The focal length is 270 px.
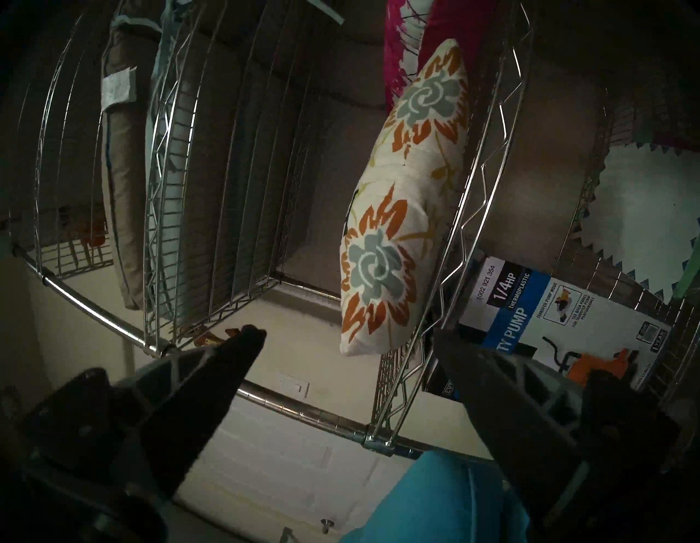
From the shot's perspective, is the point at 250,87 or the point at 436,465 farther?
the point at 250,87

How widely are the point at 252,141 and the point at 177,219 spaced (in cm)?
21.8

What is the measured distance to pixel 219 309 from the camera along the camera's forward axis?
554 mm

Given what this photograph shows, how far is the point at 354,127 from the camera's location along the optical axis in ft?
2.558

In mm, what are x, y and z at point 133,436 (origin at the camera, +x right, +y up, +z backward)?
(-48, -38, -49)

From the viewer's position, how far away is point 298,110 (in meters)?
0.617

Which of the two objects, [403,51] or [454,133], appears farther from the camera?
[403,51]

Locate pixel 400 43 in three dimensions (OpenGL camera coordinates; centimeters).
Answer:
(7.9, 34.0, -35.4)

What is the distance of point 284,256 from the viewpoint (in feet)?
2.539

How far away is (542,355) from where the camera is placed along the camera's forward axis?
0.990 feet

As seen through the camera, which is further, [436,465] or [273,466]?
[273,466]

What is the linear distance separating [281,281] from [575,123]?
936 millimetres

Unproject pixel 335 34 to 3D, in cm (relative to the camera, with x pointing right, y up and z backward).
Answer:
(-3.8, 67.2, -66.9)

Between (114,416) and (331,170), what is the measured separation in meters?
0.846

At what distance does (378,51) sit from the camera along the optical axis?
70.4cm

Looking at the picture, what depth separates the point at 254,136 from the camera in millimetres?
482

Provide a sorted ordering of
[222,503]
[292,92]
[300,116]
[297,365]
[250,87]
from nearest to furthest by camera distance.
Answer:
1. [250,87]
2. [292,92]
3. [300,116]
4. [297,365]
5. [222,503]

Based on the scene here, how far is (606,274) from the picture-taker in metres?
0.427

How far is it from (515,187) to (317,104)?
1.900ft

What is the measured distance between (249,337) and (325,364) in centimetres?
85.4

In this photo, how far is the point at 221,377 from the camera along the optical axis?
8.4 cm

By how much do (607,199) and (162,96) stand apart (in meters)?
0.735

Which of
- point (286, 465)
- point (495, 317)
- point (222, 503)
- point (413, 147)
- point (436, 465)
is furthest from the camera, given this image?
point (222, 503)
